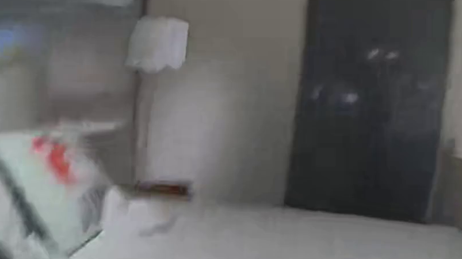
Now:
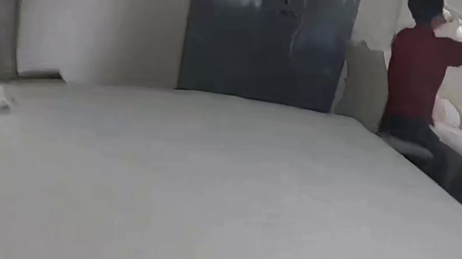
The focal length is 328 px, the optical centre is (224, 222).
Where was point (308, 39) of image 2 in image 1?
[402, 143]
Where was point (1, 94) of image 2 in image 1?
[153, 214]
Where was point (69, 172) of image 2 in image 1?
out of view
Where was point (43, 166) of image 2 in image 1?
out of view
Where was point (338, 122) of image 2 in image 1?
[440, 233]
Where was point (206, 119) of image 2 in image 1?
[335, 244]
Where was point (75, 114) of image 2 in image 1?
[228, 239]
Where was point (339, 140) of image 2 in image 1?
[443, 255]
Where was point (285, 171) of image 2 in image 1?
out of view
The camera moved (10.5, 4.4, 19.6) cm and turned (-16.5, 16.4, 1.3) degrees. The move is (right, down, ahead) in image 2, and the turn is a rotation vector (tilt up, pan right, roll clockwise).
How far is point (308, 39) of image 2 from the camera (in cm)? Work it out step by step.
In image 1: (402, 143)
Lens distortion: too large to triangulate
Depth ≈ 245.9 cm
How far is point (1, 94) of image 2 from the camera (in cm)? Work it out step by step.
In image 1: (153, 214)
Lens distortion: too large to triangulate
Depth ≈ 71.7 cm
